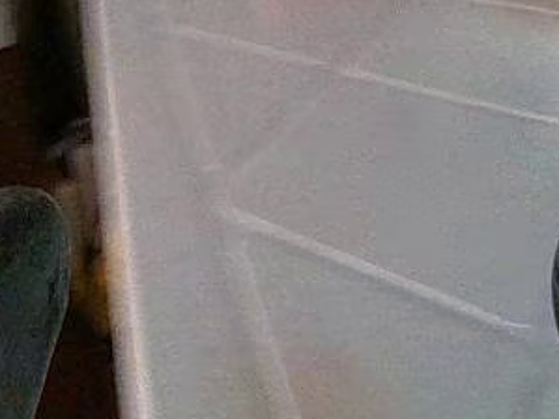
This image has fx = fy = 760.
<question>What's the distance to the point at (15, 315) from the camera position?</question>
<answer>3.2 inches</answer>
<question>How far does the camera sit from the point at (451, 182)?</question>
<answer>9.5 inches</answer>
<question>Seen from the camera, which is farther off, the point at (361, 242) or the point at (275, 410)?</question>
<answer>the point at (361, 242)</answer>
